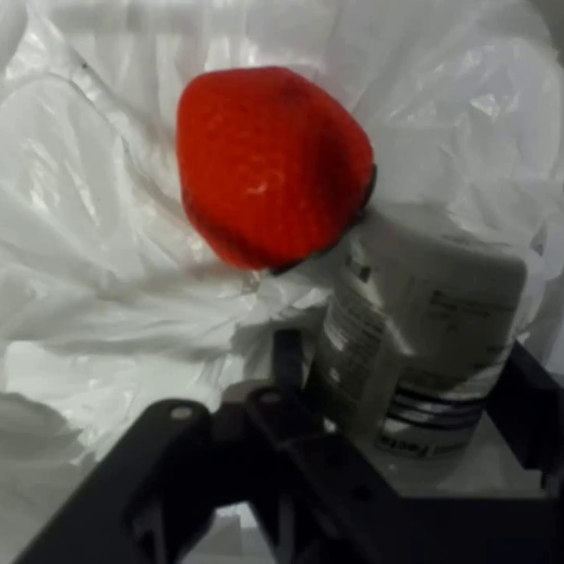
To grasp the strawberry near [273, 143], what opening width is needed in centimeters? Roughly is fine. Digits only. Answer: 4
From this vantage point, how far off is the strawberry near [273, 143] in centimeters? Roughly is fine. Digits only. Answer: 12
